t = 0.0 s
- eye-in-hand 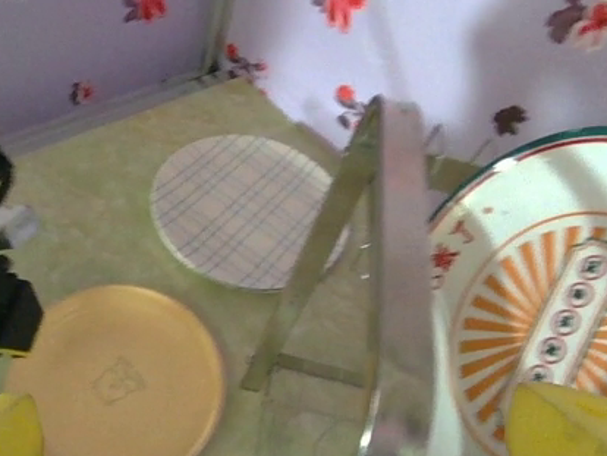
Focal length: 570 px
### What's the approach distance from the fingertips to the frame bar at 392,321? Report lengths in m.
about 0.088m

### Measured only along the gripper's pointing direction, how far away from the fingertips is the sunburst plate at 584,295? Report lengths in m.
about 0.125m

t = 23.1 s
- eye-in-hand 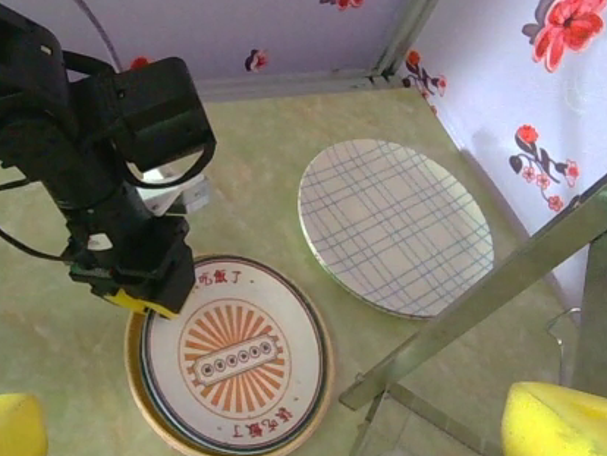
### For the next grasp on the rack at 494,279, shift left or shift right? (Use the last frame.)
right

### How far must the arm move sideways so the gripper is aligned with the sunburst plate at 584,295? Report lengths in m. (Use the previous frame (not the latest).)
right: 0.130m

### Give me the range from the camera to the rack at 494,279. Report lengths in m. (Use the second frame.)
about 0.355m

